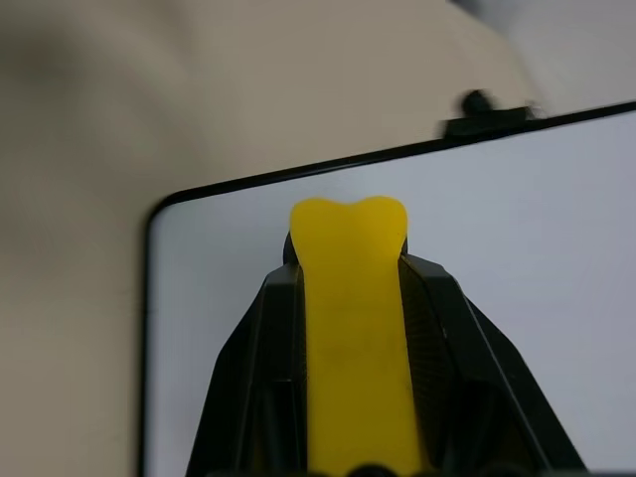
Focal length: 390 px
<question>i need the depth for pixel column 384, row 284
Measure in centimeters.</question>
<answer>9.2 centimeters</answer>
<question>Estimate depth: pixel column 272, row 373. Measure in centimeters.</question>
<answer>6.1 centimeters</answer>
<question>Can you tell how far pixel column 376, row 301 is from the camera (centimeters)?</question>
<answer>9.0 centimeters</answer>
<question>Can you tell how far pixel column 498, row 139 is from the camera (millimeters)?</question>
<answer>132 millimeters</answer>
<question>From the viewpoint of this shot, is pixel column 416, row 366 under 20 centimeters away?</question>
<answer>yes</answer>
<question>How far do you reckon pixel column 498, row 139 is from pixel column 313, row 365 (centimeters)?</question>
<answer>10.1 centimeters</answer>
